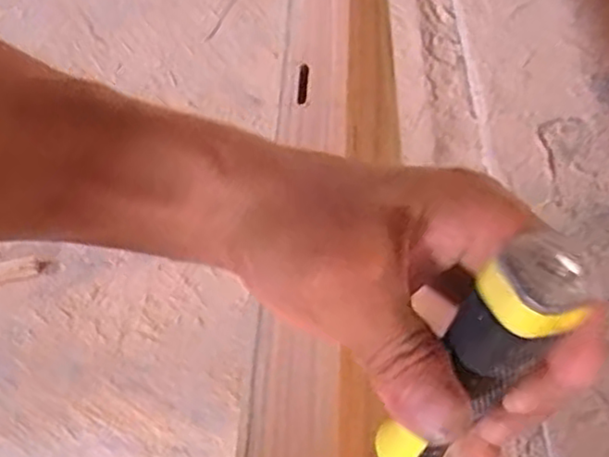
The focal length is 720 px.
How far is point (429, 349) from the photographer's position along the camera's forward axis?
0.731 ft

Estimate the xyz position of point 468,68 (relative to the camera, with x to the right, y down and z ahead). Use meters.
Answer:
(0.304, -0.295, 1.343)

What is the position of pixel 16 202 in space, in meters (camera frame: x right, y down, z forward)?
(-0.112, -0.010, 0.280)

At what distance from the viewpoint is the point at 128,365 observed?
1041 millimetres

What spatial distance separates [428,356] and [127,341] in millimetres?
906

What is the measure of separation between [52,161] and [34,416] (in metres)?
0.84

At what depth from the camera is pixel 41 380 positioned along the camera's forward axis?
1035mm

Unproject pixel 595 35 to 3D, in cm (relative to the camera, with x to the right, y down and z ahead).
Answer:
(52.6, -34.8, 131.6)

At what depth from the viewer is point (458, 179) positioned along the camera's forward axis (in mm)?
231

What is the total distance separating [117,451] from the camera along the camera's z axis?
38.14 inches

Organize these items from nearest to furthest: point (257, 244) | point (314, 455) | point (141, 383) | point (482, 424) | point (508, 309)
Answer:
1. point (508, 309)
2. point (257, 244)
3. point (482, 424)
4. point (314, 455)
5. point (141, 383)

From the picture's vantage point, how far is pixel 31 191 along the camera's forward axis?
0.28 metres

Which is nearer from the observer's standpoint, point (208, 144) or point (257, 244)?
point (257, 244)

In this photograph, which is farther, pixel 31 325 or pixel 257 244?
pixel 31 325

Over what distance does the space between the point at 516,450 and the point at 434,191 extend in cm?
77.7

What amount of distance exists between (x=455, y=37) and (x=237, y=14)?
464 mm

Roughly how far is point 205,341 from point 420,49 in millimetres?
728

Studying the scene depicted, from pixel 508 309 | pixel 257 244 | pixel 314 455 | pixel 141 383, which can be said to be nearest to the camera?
pixel 508 309

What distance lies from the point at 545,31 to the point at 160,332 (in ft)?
3.01

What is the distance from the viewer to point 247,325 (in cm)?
106.5

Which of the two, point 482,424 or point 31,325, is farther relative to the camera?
point 31,325

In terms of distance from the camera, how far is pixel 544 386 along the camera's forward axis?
228 millimetres

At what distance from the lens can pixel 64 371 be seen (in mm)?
1039
